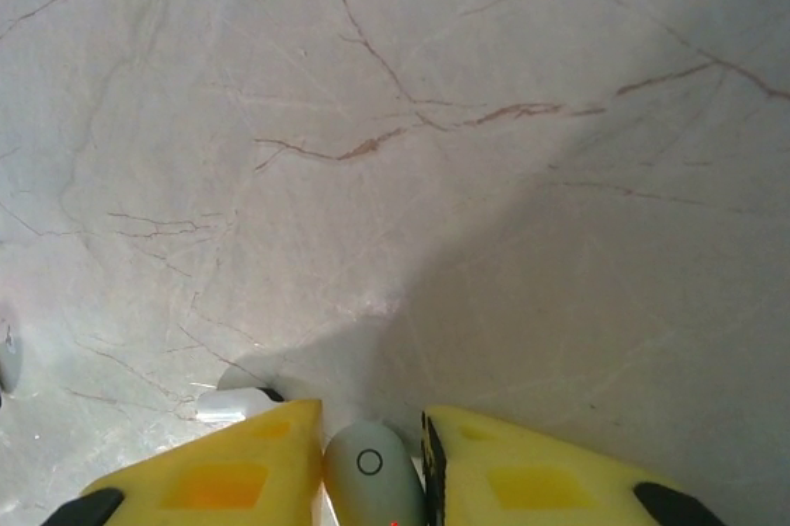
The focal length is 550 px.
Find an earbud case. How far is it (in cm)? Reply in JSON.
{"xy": [375, 491], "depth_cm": 8.4}
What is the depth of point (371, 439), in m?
0.090
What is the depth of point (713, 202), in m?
0.062
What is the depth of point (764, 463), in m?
0.066
